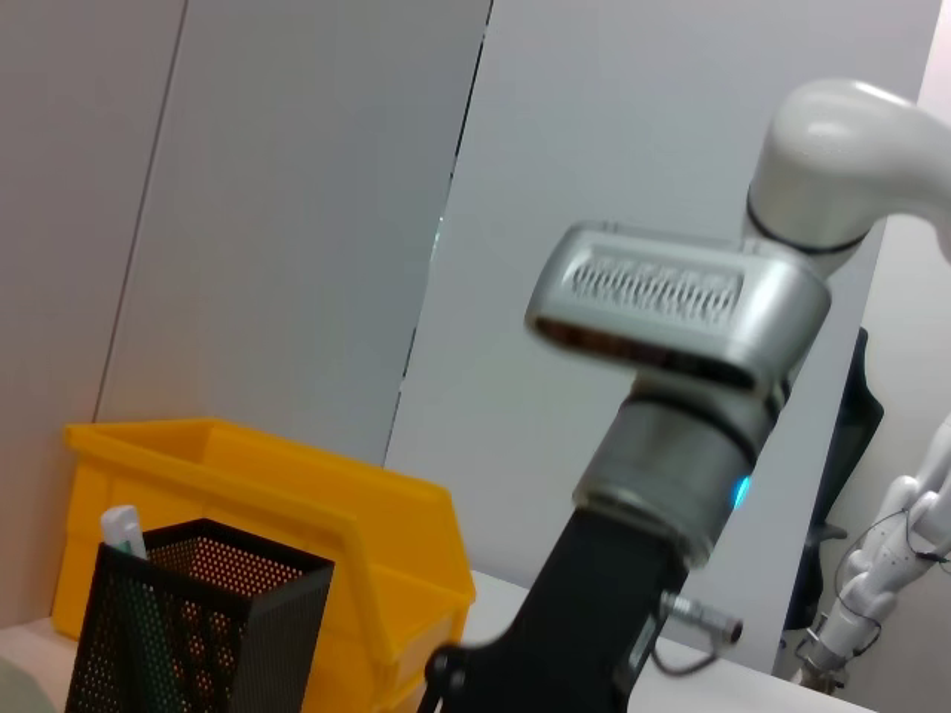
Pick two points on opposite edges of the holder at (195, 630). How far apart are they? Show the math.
True size ~ 9.7 cm
Edges: (87, 606), (314, 652)
Size in the image = sqrt((314 - 87)**2 + (652 - 606)**2) = 232 px
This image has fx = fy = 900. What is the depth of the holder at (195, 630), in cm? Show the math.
Distance = focal length * true size / size in the image = 900 * 9.7 / 232 = 37.6 cm
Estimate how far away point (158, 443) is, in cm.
57.0
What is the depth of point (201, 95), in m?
0.557
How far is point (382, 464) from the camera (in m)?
0.912
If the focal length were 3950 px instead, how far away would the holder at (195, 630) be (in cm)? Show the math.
Distance = focal length * true size / size in the image = 3950 * 9.7 / 232 = 165.2 cm
